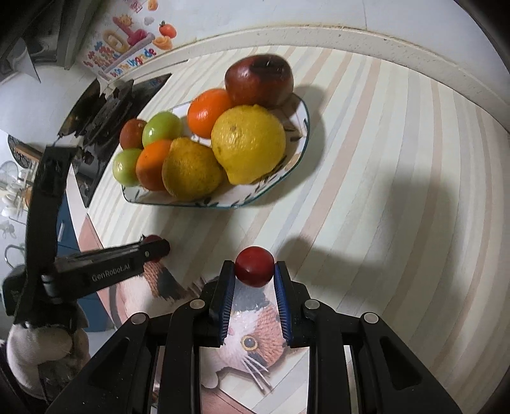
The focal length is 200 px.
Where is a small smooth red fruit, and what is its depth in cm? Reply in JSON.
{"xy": [254, 267], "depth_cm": 11.8}
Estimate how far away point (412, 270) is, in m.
0.12
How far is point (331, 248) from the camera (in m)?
0.15
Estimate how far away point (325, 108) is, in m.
0.19
